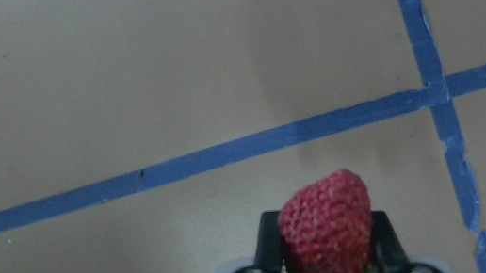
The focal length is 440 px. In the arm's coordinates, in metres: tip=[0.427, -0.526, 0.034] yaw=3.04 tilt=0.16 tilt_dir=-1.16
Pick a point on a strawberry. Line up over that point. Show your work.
Strawberry: at (325, 223)
Going straight down, the gripper lands at: (323, 239)
Error right in the image ≈ 0.001 m
Error up in the image ≈ 0.013 m
Image right, in the arm's axes = (cos(yaw), sin(yaw)) = (cos(3.04), sin(3.04)) = (-0.995, 0.101)
Image up, in the arm's axes = (-sin(yaw), cos(yaw)) = (-0.101, -0.995)
Move = error right · image right + error up · image up = 0.001 · (-0.995, 0.101) + 0.013 · (-0.101, -0.995) = (-0.002, -0.013) m
New position = tip + move = (0.427, -0.526) + (-0.002, -0.013) = (0.425, -0.539) m
Distance to move = √((-0.002)² + (-0.013)²) = 0.013 m
Lined up to begin with (within 0.02 m)? 0.013 < 0.02, so yes
